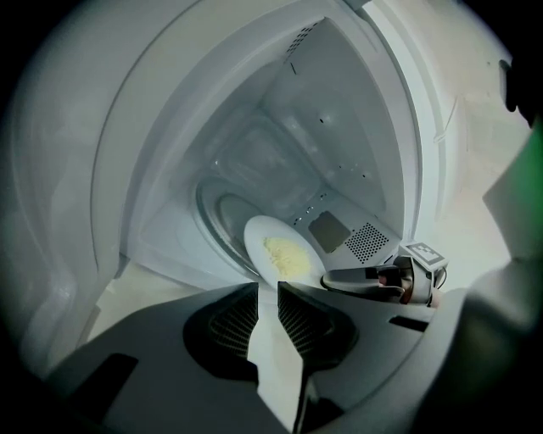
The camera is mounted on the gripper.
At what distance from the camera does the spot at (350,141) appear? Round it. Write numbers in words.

Six inches

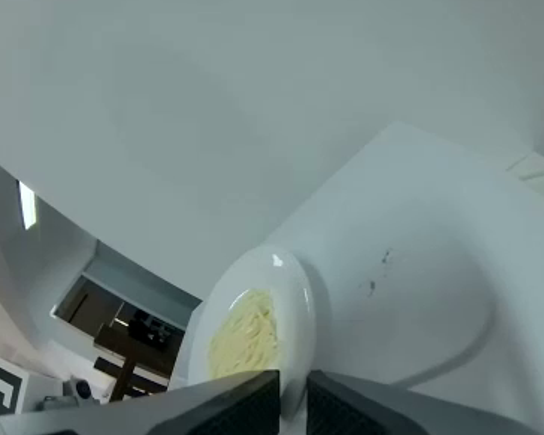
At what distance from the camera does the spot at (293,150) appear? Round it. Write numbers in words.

Fourteen inches

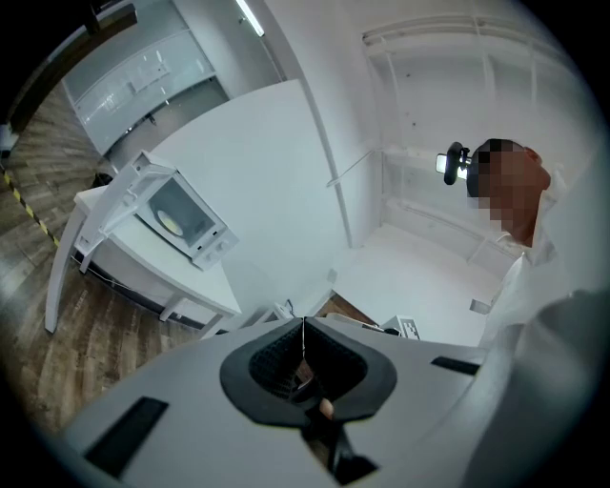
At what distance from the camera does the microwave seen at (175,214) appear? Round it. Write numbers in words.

Twenty-six inches

